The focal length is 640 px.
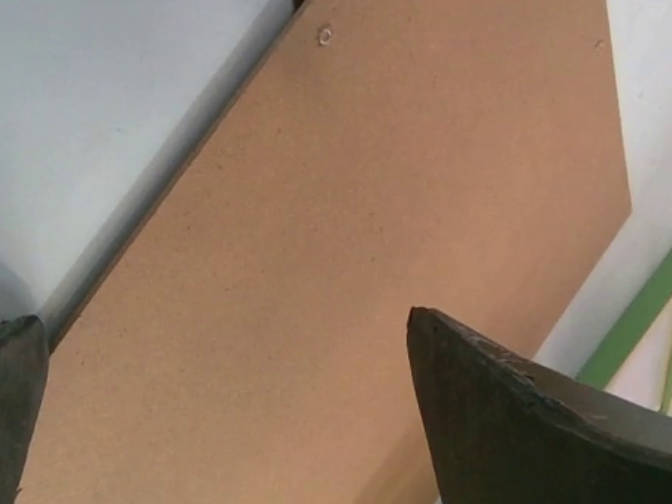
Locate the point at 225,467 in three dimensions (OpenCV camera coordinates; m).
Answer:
(-0.039, 0.076, 0.222)

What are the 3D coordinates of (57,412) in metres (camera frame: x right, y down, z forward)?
(-0.072, 0.041, 0.155)

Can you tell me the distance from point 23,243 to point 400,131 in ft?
0.415

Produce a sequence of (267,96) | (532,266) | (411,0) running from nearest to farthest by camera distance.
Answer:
(267,96) < (411,0) < (532,266)

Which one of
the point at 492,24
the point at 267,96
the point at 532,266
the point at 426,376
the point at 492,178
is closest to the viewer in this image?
the point at 426,376

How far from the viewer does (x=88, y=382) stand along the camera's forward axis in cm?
16.0

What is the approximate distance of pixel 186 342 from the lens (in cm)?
18.1

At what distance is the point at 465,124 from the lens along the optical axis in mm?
241

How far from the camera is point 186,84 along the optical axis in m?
0.145

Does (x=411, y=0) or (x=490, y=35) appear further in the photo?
(x=490, y=35)

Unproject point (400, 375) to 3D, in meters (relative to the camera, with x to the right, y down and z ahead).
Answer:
(0.027, 0.054, 0.292)

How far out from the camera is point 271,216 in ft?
0.609

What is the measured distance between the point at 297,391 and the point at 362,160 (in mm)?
88

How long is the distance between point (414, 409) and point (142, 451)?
0.165 metres

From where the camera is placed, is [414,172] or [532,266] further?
[532,266]

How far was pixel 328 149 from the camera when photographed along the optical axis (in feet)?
0.628

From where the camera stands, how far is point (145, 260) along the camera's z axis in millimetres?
156

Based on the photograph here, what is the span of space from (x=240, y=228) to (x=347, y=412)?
12.2 centimetres

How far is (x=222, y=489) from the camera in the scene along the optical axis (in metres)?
0.228

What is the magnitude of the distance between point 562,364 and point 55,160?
0.415m

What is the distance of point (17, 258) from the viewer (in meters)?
0.130

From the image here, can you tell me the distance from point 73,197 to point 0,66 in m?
0.033

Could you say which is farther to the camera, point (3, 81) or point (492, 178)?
point (492, 178)
